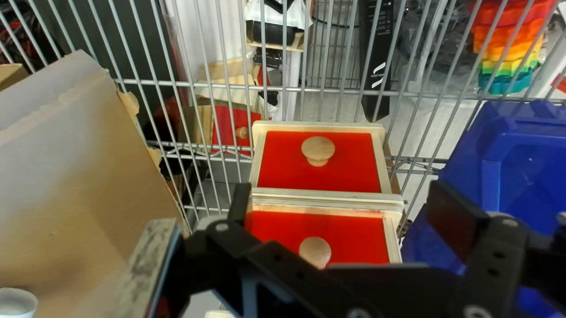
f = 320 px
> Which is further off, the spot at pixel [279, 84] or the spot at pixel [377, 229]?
spot at pixel [279, 84]
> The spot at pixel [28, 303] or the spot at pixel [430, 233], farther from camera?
spot at pixel [430, 233]
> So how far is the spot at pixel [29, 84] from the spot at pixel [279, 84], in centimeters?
58
